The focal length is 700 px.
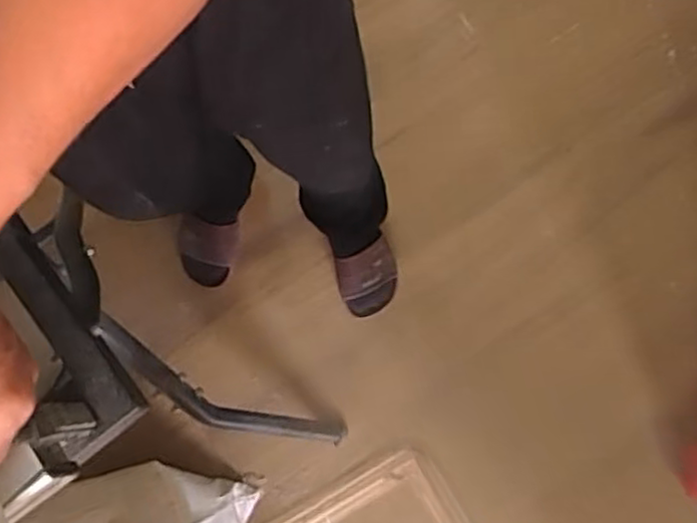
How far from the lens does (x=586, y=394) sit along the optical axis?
3.823ft

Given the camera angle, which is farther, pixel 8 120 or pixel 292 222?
pixel 292 222

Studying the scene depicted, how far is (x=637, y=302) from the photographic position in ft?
3.790

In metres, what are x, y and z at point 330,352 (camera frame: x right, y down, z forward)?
(-0.030, 0.152, 1.172)

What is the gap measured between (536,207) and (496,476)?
0.470m

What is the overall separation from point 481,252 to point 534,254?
9.2cm

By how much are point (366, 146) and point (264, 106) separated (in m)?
0.223

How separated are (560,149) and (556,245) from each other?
7.14 inches

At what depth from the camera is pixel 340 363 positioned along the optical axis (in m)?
1.168

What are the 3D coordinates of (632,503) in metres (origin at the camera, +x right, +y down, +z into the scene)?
(0.459, 0.392, 1.102)

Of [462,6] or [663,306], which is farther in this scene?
[462,6]

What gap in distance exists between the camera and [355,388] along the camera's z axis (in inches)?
45.59

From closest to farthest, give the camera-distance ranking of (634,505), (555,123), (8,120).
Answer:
1. (8,120)
2. (634,505)
3. (555,123)

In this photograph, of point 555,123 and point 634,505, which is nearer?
point 634,505

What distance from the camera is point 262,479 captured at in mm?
1143

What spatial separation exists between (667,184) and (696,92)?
0.177 m

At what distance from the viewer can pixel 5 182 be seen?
31.3 centimetres

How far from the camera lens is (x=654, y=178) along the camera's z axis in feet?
3.886

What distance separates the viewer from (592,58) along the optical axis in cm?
124.6

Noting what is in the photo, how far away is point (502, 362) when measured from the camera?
1193 mm

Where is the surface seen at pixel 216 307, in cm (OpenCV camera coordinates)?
(-22.4, 7.8, 120.9)

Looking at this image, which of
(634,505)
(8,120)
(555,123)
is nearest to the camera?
(8,120)

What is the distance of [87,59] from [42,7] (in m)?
0.024
